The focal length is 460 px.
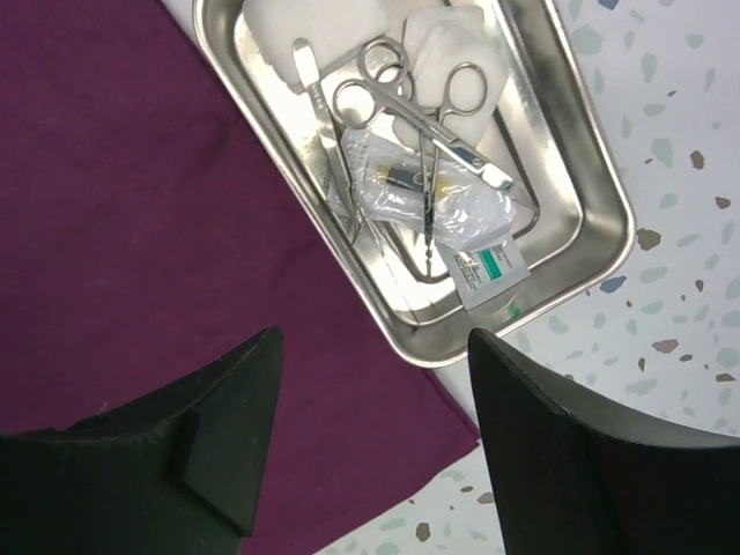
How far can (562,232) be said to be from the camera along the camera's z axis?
30.5 centimetres

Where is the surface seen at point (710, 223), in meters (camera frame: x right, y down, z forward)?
(0.231, -0.043, 0.314)

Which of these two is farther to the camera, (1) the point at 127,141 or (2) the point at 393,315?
(2) the point at 393,315

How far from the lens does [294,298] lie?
29.6cm

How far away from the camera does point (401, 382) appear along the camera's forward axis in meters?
0.323

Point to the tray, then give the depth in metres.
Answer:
(601, 197), 0.271 metres

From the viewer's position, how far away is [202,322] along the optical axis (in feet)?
0.967

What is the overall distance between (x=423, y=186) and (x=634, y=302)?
18.1 cm

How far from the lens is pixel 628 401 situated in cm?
35.5

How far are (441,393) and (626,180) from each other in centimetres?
19.2

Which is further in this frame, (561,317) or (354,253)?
(561,317)

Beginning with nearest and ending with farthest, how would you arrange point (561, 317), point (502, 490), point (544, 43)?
point (502, 490) → point (544, 43) → point (561, 317)

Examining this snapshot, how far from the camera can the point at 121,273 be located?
28.0 centimetres

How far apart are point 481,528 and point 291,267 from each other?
0.275 meters

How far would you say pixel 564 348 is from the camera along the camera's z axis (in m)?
0.333

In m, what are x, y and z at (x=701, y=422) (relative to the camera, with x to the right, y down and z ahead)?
(0.264, 0.113, 0.369)

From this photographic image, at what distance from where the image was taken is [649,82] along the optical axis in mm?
280

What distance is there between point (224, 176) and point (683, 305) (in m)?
0.332
